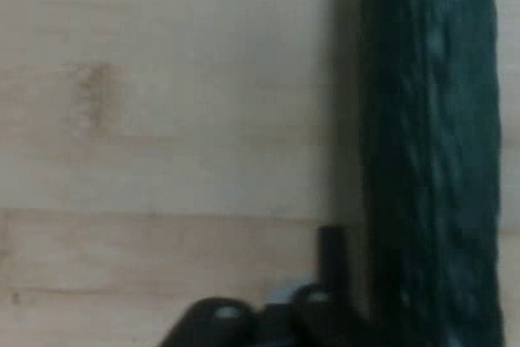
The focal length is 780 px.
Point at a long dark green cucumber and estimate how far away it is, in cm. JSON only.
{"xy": [430, 121], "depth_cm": 19.0}
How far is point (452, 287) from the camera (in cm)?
18.2
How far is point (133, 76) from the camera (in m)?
0.247
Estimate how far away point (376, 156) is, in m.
0.198
